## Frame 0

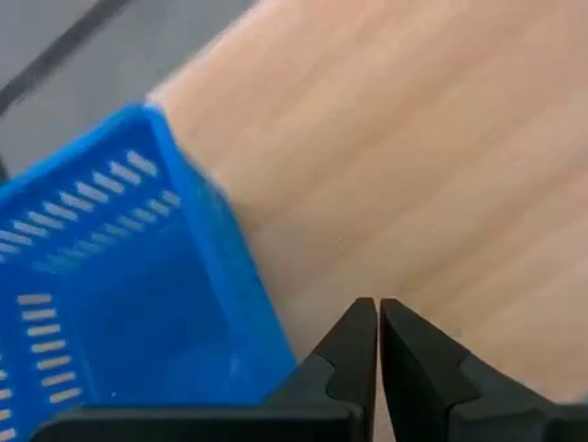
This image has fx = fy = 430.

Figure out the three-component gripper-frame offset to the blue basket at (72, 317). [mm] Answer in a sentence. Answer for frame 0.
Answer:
It's 134 millimeters left, 45 millimeters down and 77 millimeters forward.
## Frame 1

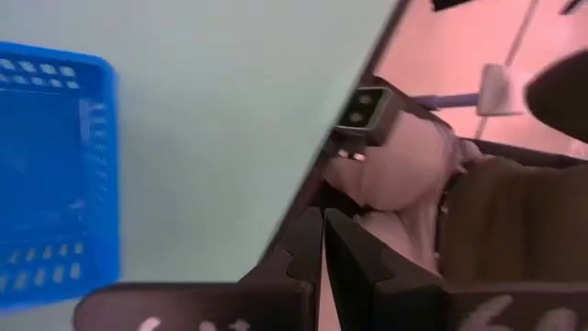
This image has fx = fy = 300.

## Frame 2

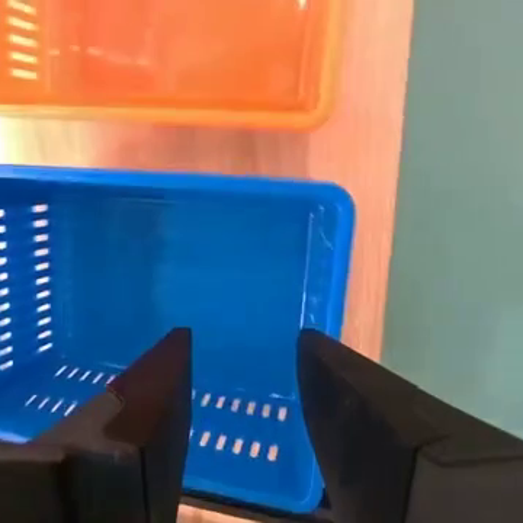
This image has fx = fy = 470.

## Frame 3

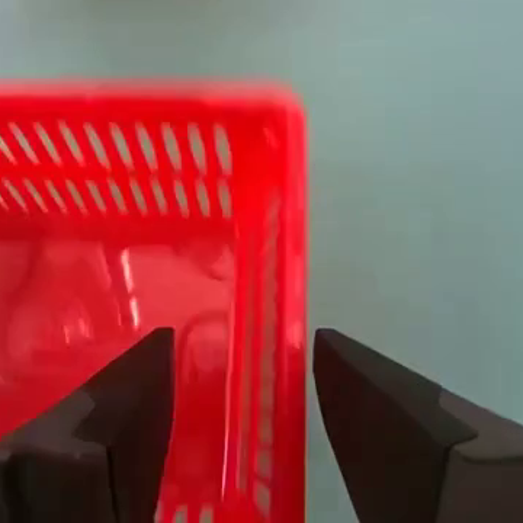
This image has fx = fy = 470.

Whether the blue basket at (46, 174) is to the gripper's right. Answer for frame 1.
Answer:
No
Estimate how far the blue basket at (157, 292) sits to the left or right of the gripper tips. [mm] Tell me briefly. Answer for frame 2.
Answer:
Probably 35 millimeters left.
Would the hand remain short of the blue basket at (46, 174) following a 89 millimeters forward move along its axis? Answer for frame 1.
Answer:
No
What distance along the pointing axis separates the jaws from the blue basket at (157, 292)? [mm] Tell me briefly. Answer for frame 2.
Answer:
Roughly 134 millimeters ahead of the tips.
